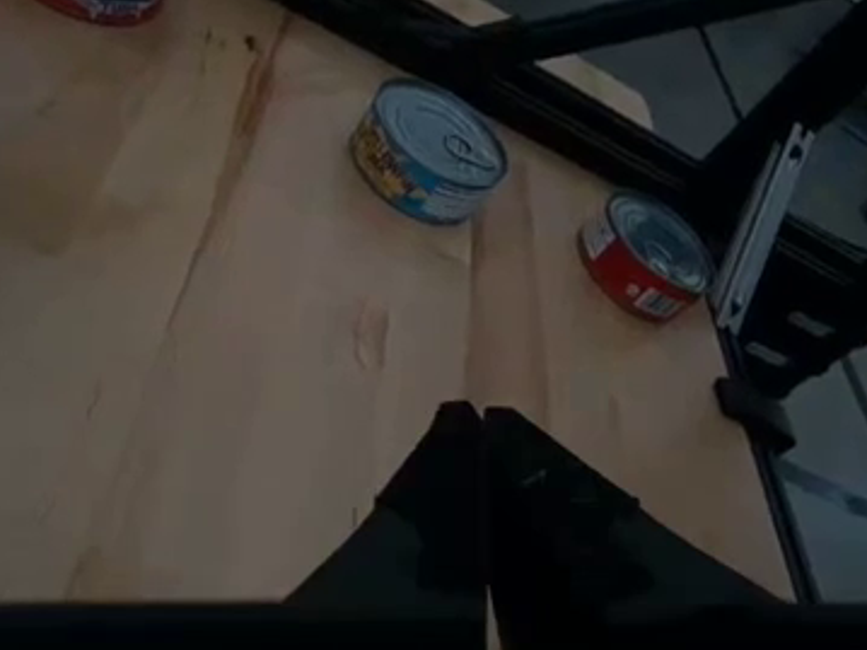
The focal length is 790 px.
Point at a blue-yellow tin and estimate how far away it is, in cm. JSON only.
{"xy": [428, 148], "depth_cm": 42.0}
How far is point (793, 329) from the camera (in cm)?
66.5
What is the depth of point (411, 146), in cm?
41.3
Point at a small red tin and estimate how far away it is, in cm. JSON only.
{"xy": [646, 257], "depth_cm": 47.1}
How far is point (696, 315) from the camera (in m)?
0.526
